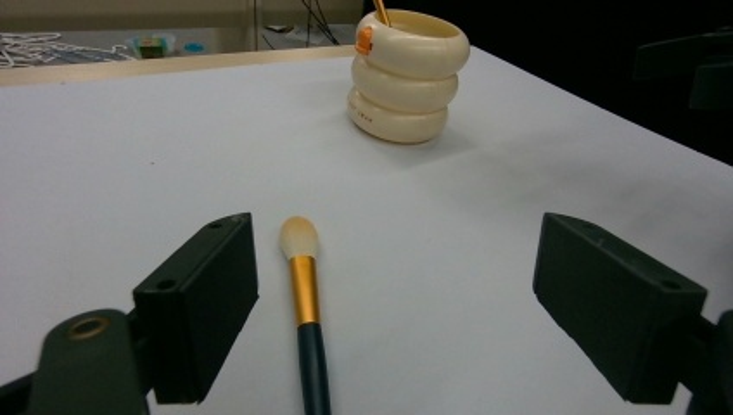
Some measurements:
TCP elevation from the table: 10.7 cm
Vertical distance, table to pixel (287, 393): 0.0 cm
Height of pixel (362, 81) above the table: 5.2 cm
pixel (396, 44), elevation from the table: 9.4 cm
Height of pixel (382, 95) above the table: 4.8 cm
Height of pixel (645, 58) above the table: 12.6 cm
